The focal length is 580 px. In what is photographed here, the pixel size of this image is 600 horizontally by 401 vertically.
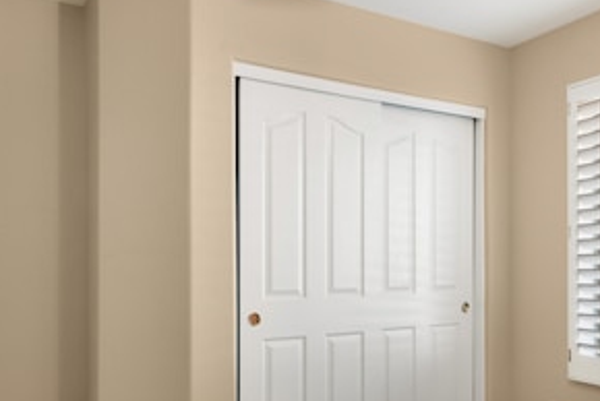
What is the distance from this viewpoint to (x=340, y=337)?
9.88 ft

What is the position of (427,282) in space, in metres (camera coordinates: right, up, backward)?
(0.75, -0.48, -3.28)

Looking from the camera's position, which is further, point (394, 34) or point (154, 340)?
point (394, 34)

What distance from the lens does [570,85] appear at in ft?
10.2

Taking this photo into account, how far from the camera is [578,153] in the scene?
119 inches

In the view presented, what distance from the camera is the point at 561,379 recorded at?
9.89ft

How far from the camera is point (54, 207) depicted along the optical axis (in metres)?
3.15

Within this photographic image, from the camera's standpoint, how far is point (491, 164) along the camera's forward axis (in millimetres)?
3488

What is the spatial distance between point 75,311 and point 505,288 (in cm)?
242

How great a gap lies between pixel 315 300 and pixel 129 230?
0.93 metres

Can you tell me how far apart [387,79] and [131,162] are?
4.58 ft

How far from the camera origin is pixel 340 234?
121 inches

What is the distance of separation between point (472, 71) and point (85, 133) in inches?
85.7

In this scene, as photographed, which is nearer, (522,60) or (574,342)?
(574,342)

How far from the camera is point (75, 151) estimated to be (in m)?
3.20

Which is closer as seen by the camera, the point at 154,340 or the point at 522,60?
the point at 154,340

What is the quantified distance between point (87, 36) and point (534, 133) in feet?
8.12

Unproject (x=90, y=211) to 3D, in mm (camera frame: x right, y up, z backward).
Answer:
(-994, -71, -3057)

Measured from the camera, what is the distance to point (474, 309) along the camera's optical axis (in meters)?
3.42

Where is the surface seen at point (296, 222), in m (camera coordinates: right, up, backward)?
(0.01, -0.12, -2.96)

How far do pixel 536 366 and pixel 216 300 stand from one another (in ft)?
6.25
